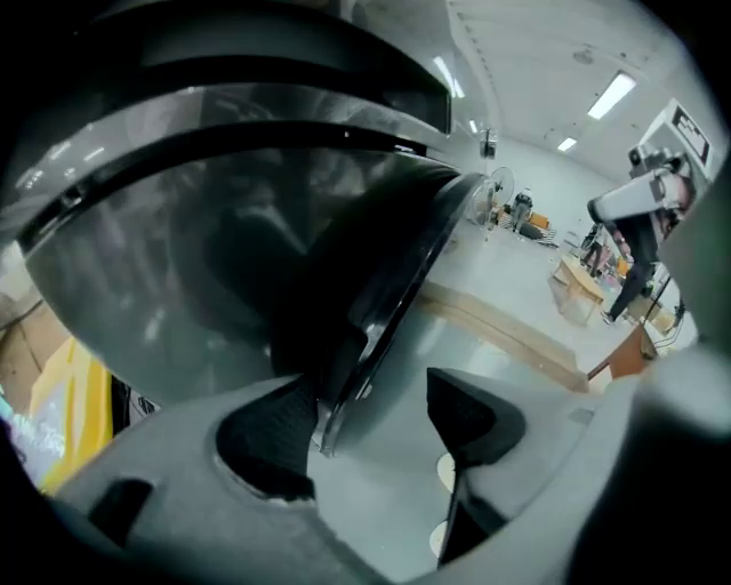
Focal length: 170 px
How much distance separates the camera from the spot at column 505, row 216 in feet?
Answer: 13.3 feet
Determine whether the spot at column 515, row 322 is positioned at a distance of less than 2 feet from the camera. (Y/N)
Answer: N
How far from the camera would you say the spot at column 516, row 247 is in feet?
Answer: 9.6 feet
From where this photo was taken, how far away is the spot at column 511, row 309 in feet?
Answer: 4.8 feet
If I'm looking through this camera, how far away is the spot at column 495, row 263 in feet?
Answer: 7.3 feet
